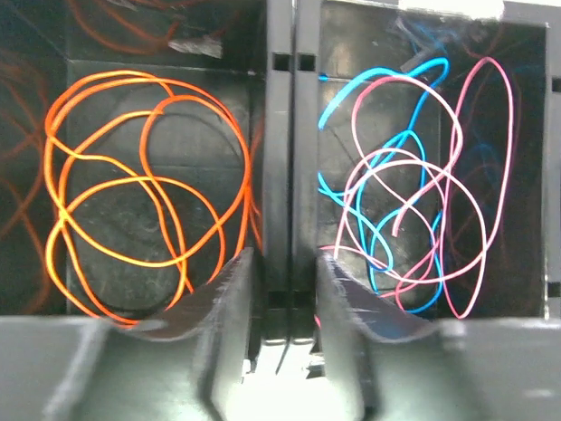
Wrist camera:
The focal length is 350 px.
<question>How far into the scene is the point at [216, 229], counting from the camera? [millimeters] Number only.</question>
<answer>198</answer>
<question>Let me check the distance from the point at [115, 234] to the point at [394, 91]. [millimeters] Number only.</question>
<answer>183</answer>
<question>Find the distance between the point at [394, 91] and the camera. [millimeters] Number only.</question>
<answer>217</answer>
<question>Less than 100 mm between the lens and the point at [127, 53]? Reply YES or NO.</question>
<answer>NO</answer>
